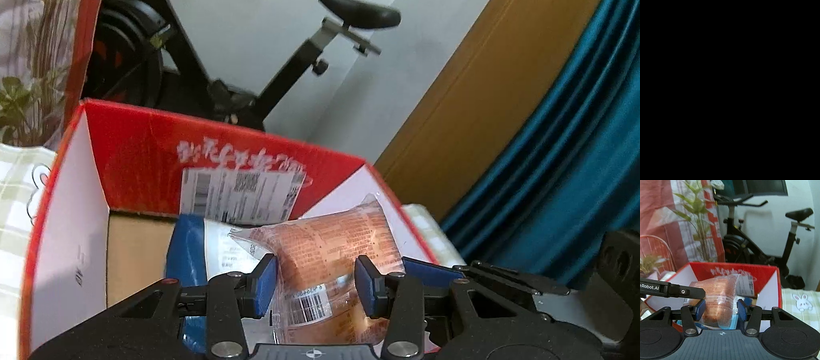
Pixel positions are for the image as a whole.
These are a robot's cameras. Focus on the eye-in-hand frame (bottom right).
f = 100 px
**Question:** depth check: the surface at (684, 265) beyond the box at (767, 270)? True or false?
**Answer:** True.

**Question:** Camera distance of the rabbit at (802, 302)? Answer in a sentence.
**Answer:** The rabbit at (802, 302) lies at roughly 28.7 centimeters from the camera.

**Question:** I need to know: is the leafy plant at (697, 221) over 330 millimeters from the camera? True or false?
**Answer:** True.

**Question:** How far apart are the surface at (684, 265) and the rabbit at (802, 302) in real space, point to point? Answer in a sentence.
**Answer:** The straight-line distance between the surface at (684, 265) and the rabbit at (802, 302) is 73.7 centimeters.

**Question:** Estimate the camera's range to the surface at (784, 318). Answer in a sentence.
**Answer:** The surface at (784, 318) appears at a camera distance of 7.0 centimeters.

